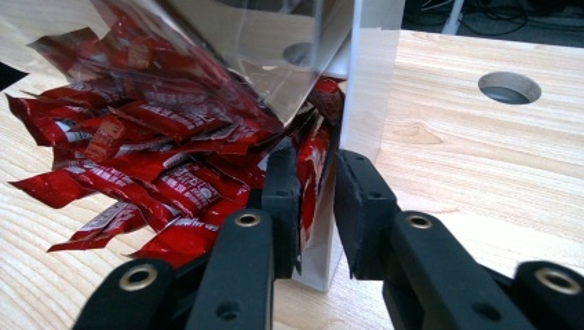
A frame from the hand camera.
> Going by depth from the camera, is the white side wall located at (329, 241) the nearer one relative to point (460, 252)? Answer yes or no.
No.
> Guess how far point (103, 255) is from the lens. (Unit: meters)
0.212 m.
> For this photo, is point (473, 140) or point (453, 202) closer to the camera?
Point (453, 202).
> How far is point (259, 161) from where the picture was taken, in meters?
0.094 m.
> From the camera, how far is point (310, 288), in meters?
0.179 m.
